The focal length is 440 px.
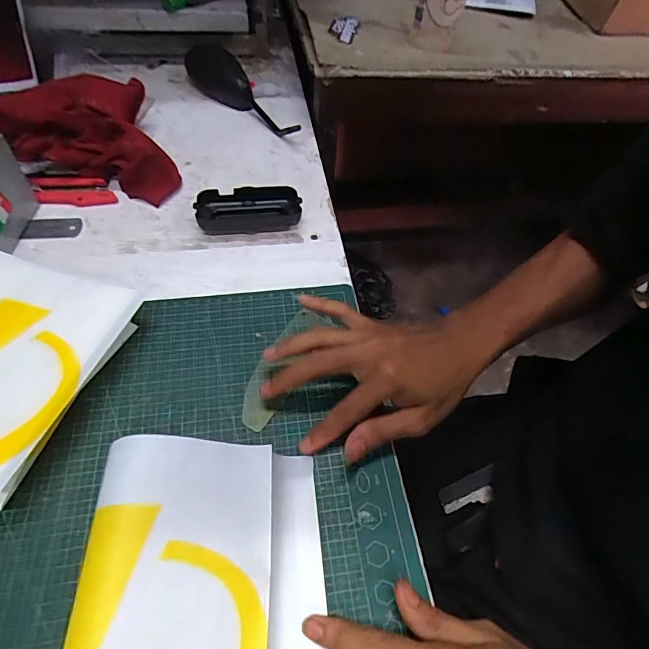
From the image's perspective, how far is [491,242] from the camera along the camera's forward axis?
1594 mm

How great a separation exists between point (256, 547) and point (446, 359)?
0.19 meters

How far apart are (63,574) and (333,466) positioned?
0.626ft

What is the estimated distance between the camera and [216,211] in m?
0.50

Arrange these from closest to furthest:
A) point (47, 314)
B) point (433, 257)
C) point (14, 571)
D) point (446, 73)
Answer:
point (14, 571)
point (47, 314)
point (446, 73)
point (433, 257)

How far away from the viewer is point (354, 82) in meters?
0.58

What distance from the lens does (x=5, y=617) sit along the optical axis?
26.7 cm

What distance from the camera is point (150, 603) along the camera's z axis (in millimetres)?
229

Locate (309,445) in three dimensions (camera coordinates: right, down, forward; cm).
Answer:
(-1.1, 9.3, 33.9)

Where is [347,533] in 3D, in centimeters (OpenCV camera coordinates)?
(1.6, 14.6, 31.0)

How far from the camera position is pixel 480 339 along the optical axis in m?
0.35

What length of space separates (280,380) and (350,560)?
5.29 inches

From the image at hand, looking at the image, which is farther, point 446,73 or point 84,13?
point 84,13

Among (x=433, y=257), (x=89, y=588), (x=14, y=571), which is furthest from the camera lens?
(x=433, y=257)

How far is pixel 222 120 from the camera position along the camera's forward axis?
2.161ft

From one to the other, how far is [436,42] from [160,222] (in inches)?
17.38

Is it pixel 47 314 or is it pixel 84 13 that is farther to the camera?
pixel 84 13

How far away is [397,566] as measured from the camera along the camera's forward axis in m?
0.30

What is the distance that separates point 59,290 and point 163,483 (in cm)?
22.4

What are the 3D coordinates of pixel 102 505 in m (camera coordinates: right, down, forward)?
(-0.125, 0.102, 0.248)

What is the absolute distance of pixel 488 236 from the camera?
1584 millimetres

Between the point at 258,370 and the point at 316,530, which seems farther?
the point at 258,370

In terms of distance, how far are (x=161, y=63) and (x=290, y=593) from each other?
87.9 centimetres
